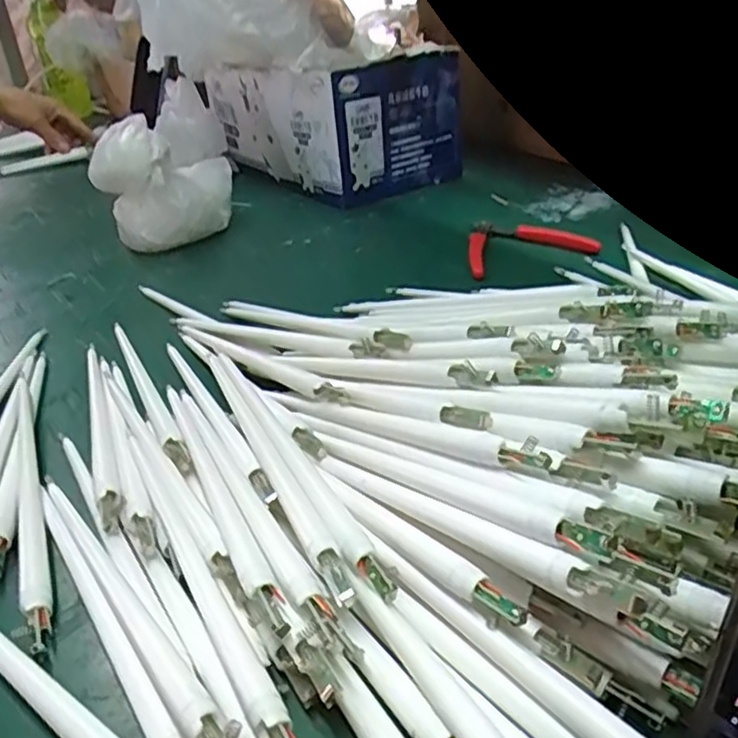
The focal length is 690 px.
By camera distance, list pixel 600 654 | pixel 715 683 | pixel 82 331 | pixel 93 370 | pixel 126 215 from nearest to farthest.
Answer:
pixel 715 683 < pixel 600 654 < pixel 93 370 < pixel 82 331 < pixel 126 215

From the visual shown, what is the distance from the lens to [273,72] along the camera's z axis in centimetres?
69.9

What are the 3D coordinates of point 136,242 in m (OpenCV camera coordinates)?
(-0.212, -0.116, 0.631)

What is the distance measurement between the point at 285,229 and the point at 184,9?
0.277 meters

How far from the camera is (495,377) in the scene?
0.955ft

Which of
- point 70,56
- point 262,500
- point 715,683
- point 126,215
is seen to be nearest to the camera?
point 715,683

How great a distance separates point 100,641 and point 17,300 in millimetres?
398

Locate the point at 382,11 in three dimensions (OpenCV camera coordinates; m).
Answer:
(0.018, -0.470, 0.910)

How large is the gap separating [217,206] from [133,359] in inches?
10.19

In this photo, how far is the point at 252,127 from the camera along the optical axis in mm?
793

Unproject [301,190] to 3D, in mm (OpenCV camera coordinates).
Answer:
(-74, -196, 761)

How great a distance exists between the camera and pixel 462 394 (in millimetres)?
291

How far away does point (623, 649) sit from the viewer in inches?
8.63

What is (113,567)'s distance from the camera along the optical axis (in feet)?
0.939

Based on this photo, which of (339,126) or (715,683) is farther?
(339,126)

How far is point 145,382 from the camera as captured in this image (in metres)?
0.414

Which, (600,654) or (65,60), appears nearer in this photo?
(600,654)

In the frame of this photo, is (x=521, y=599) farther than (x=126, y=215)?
No

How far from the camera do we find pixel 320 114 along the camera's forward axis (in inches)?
26.67

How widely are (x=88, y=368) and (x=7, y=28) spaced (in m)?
1.386

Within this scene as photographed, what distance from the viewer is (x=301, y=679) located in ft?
0.772

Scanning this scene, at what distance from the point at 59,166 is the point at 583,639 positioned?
0.999m

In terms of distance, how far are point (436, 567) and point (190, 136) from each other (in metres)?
0.654
